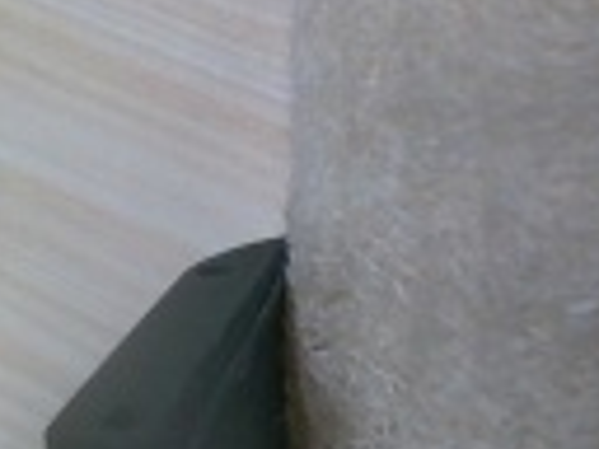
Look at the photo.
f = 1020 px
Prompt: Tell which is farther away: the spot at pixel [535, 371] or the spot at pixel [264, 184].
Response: spot at pixel [264, 184]

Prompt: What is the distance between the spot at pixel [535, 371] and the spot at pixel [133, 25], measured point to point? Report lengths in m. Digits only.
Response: 0.148

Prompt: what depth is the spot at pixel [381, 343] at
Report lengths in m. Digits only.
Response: 0.074

